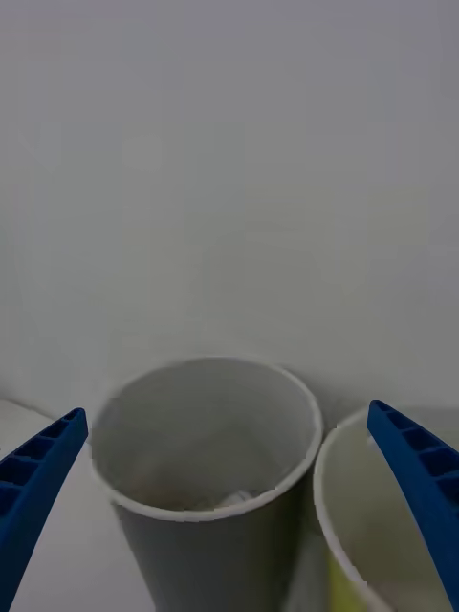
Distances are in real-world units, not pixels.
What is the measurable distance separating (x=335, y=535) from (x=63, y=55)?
50.0 centimetres

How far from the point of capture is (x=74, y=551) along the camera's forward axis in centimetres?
46.3

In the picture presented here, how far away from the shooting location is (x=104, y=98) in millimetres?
390

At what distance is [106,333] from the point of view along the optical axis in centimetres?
51.8

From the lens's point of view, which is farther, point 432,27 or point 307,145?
point 307,145

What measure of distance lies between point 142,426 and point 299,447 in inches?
6.50

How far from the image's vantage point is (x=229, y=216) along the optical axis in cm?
36.4

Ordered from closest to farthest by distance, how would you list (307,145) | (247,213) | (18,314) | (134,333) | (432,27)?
(432,27), (307,145), (247,213), (134,333), (18,314)

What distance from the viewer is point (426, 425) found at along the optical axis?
0.324 metres

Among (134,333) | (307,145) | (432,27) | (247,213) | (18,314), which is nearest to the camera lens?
(432,27)

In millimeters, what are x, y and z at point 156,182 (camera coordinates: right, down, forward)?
(-73, -133, 394)

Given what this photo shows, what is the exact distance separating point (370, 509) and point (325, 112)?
33.9cm

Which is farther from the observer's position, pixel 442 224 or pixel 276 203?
pixel 276 203

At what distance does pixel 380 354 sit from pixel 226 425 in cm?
19.5

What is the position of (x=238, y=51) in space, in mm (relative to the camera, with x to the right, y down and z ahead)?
(11, -218, 314)

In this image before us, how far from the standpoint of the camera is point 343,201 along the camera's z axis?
1.013 ft

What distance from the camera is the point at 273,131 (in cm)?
32.0

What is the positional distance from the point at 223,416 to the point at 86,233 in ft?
0.912

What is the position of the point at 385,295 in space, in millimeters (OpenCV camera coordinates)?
(136, -11, 319)

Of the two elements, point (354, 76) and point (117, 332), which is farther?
point (117, 332)

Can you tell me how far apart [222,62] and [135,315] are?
29.2cm

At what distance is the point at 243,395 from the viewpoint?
421 millimetres

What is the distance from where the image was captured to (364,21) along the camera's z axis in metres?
0.265
